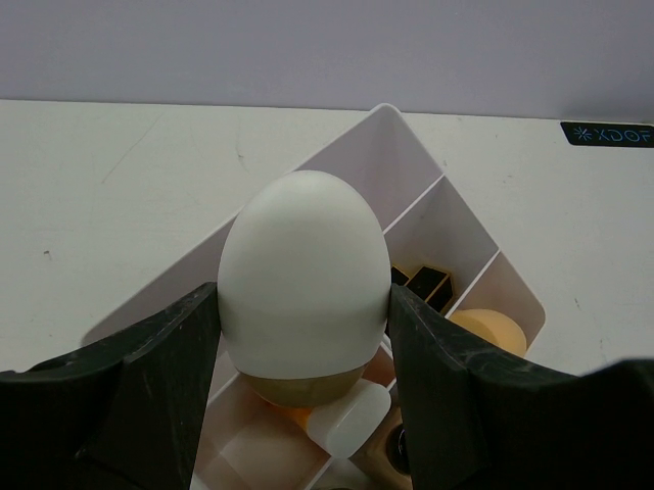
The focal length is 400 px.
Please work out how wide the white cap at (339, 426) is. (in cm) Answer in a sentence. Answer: The span of the white cap at (339, 426) from edge to edge is 1.9 cm.
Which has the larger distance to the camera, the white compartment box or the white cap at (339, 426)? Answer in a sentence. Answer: Of the white compartment box and the white cap at (339, 426), the one with the larger depth is the white compartment box.
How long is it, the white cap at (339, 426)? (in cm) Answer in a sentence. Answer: The estimated length of the white cap at (339, 426) is 3.3 cm.
